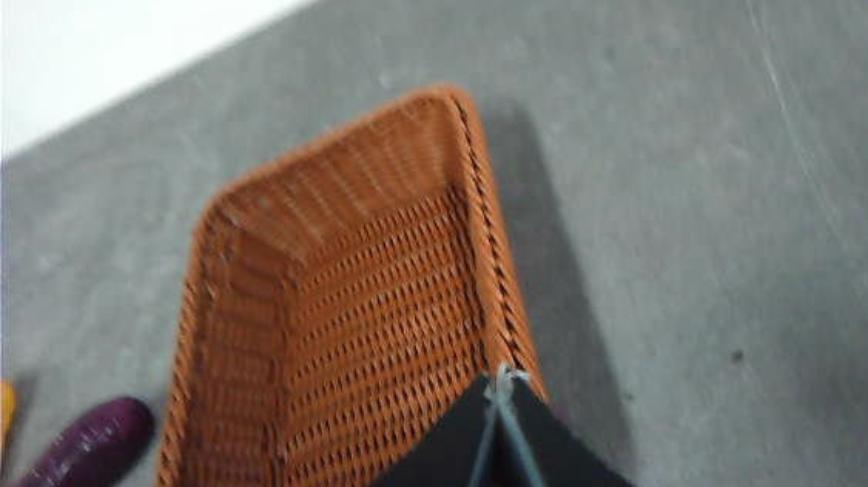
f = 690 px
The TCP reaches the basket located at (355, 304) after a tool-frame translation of 9.0 cm to the left, 10.7 cm down and 26.6 cm forward.
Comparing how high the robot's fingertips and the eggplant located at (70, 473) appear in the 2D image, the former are higher.
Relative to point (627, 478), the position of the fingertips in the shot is higher.
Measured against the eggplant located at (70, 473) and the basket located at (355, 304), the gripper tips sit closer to the basket.
